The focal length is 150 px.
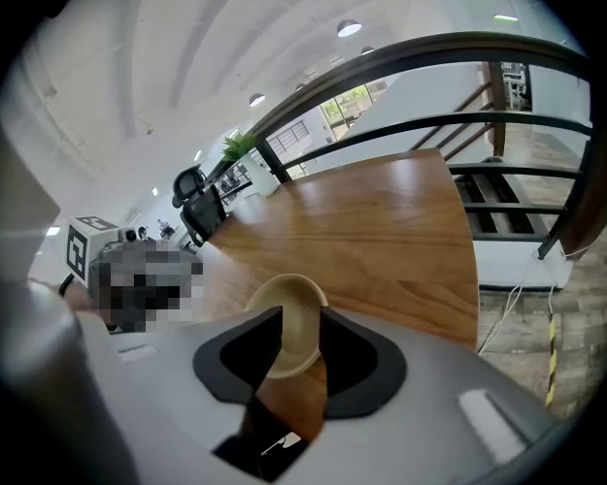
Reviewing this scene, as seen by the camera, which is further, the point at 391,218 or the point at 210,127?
the point at 210,127

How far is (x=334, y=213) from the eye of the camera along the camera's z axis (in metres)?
0.32

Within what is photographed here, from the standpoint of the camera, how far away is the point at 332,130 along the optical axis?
6.37 m

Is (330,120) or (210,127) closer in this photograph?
(210,127)

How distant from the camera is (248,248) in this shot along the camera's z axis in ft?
1.39

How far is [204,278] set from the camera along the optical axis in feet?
1.52

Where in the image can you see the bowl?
(290,334)

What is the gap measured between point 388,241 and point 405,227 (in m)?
0.04

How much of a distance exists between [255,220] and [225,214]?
91.5 centimetres

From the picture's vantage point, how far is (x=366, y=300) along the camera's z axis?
0.17 metres

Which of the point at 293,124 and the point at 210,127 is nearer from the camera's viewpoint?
the point at 210,127

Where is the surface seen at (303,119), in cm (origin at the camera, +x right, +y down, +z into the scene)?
(1.1, -601.0, 591.7)

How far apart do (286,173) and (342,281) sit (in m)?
0.71

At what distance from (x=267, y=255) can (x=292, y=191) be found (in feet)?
0.98

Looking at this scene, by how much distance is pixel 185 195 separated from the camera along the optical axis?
763 millimetres

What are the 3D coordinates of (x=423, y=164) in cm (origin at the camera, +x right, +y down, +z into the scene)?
(27.9, -17.8, 25.9)

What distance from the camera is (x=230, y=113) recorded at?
4.03 m

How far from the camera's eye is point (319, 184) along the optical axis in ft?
1.50
